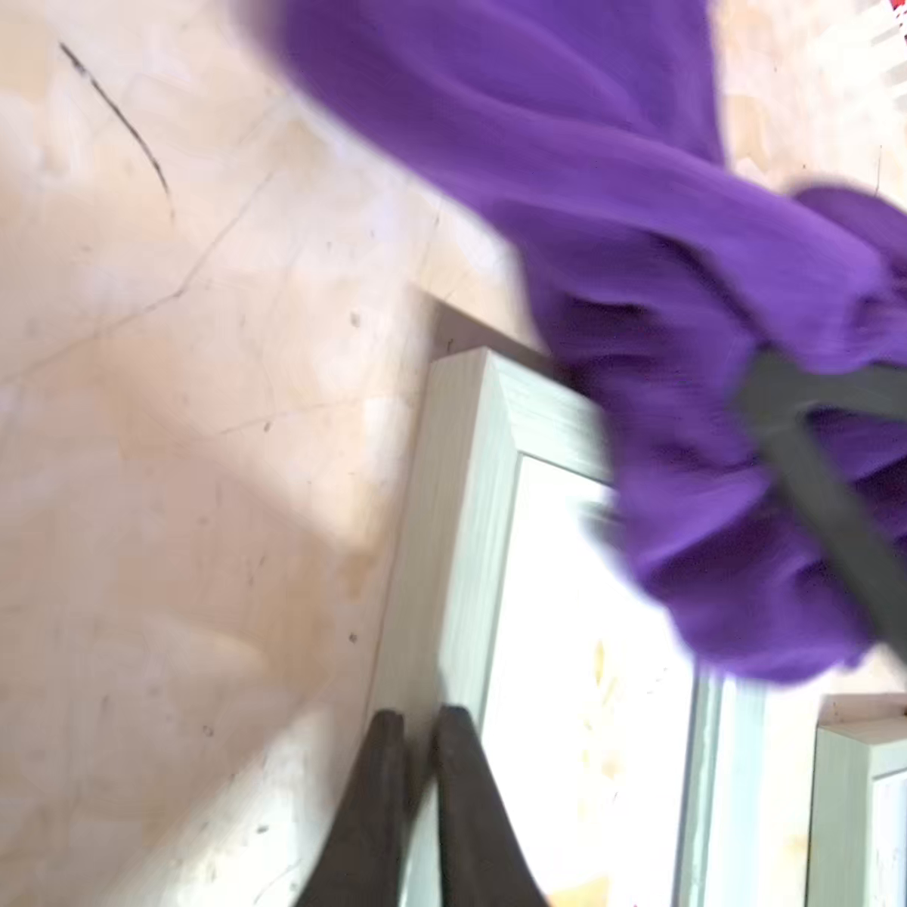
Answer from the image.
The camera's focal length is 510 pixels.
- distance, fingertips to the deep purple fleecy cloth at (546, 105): 0.115 meters
